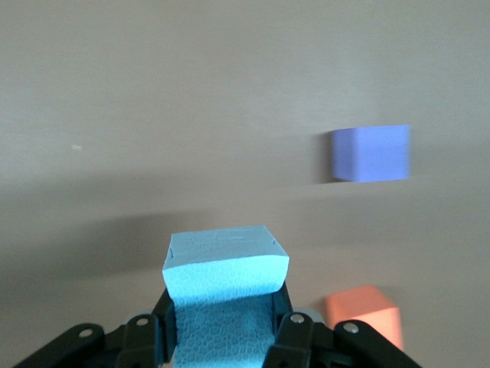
Operator: In the real world, how wide is the small matte sky-blue cube located at 368,153 in centimeters?
Robot: 5.7 cm
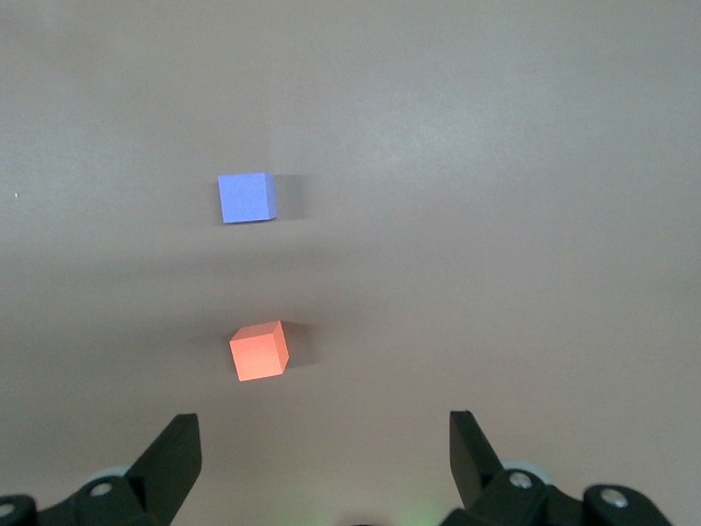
Operator: In the real world, how wide is the orange block located at 259,347 in centimeters?
Robot: 7.3 cm
